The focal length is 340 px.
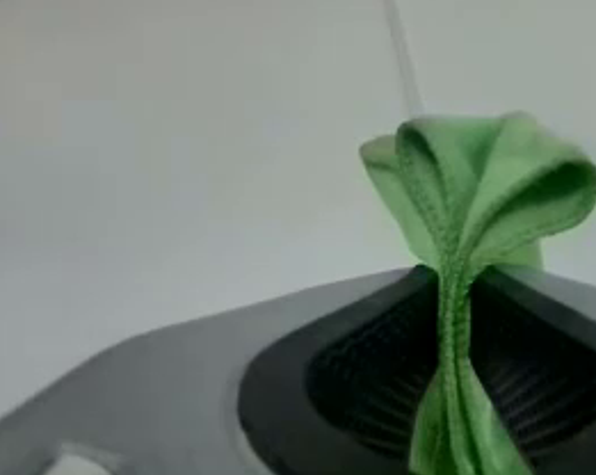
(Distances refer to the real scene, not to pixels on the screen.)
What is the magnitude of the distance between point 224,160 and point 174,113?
0.495 ft

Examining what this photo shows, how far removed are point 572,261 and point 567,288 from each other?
493 millimetres

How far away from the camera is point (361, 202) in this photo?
1.753ft

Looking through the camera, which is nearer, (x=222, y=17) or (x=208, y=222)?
(x=208, y=222)

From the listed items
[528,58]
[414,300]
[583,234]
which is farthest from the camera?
[528,58]

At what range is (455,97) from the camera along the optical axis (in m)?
0.531

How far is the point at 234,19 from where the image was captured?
676mm

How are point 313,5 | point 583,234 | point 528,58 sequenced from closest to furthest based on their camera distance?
1. point 583,234
2. point 528,58
3. point 313,5

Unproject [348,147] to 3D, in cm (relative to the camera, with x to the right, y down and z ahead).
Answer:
(7.6, -14.2, 55.6)

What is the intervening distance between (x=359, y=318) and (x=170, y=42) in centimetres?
79.2

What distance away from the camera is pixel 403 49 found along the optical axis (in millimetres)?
574

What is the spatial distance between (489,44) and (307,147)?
42.0 cm

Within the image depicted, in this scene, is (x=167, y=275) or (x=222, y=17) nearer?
(x=167, y=275)

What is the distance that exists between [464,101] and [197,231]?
0.492 m

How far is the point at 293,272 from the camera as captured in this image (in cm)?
53.7

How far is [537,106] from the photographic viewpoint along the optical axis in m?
0.488

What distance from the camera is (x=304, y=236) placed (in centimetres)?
54.4

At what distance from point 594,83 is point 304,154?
1.961 ft

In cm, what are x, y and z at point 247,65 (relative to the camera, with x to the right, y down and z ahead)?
(-11.4, -31.2, 63.8)

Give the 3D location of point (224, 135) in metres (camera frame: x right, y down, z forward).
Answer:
(-0.130, -0.164, 0.611)

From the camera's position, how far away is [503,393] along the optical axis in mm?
96

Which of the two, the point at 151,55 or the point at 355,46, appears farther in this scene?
the point at 151,55

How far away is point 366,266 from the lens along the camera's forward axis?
51.4 cm
